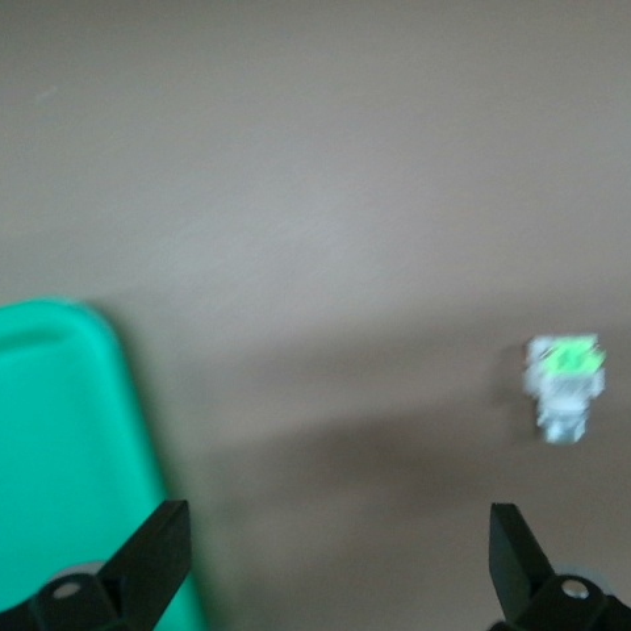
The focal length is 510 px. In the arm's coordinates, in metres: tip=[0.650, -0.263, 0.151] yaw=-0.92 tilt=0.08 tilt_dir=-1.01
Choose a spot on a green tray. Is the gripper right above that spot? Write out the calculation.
Green tray: pixel (55, 479)
Going straight down, the gripper lands at: (338, 396)
Gap right in the picture ≈ -0.175 m
Gap up in the picture ≈ -0.045 m
Picture right, in the arm's axes = (cos(yaw), sin(yaw)) = (cos(-0.92), sin(-0.92)) = (0.606, -0.796)
Picture up, in the arm's axes = (-sin(yaw), cos(yaw)) = (0.796, 0.606)
Move = gap right * picture right + gap up * picture up = -0.175 * (0.606, -0.796) + (-0.045) * (0.796, 0.606) = (-0.142, 0.112) m
Target = tip + move = (0.650, -0.263) + (-0.142, 0.112) = (0.508, -0.151) m
Length of the move = sqrt((-0.142)^2 + 0.112^2) = 0.181 m
Lined up (within 0.02 m)? 0.181 >= 0.02, so no
